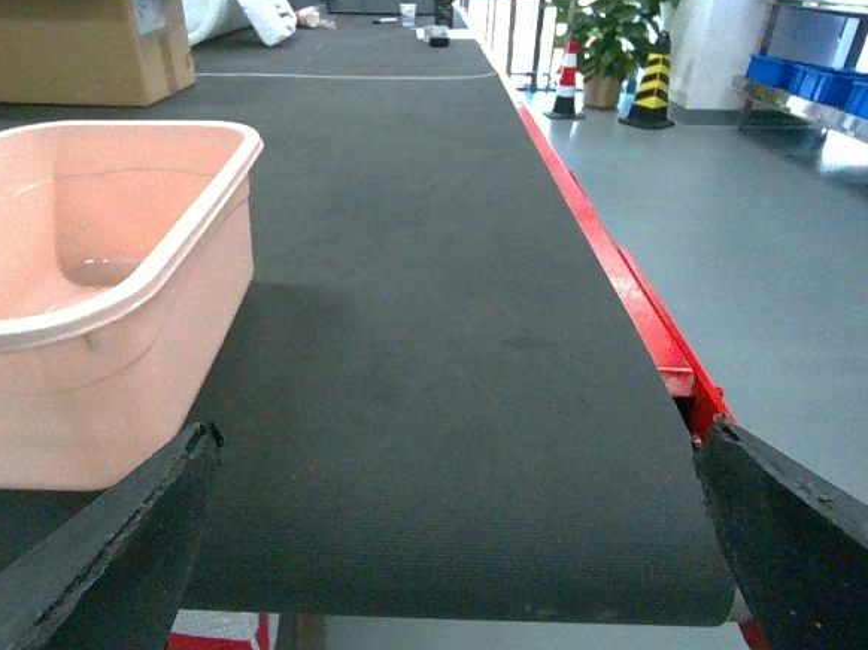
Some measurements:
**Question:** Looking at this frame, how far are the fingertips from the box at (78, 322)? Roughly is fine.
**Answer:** 22 cm

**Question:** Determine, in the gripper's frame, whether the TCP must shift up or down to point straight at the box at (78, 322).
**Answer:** down

